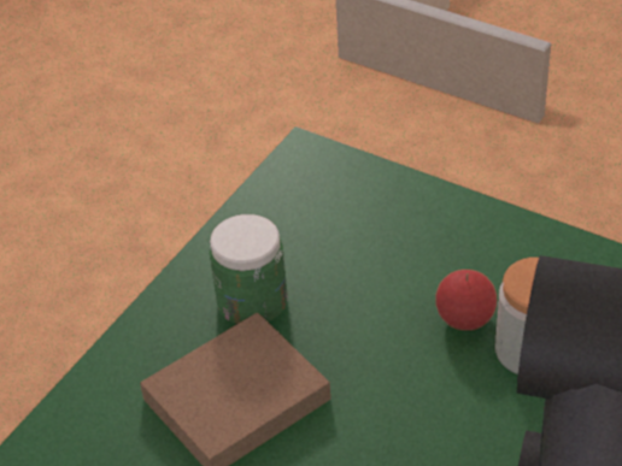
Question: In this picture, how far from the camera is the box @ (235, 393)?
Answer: 1.39 m.

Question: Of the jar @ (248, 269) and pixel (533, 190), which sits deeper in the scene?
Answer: Pixel (533, 190).

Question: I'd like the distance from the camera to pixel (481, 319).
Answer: 1.44 m.

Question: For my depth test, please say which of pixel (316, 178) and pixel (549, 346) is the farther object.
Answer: Pixel (316, 178).

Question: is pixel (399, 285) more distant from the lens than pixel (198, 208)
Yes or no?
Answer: No.

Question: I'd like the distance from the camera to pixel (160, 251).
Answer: 2.82 m.

